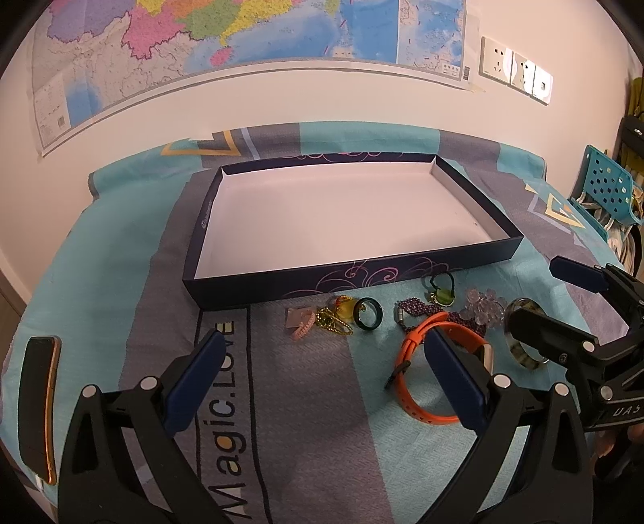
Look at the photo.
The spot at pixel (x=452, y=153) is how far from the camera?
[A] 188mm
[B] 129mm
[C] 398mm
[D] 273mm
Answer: C
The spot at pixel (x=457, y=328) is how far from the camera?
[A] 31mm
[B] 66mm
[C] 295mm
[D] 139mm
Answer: D
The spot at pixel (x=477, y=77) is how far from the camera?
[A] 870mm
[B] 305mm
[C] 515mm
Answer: B
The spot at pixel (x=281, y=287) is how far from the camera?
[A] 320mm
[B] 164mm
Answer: B
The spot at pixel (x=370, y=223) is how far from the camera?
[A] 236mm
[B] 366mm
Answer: A
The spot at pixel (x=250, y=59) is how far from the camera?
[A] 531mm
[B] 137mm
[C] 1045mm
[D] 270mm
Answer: D
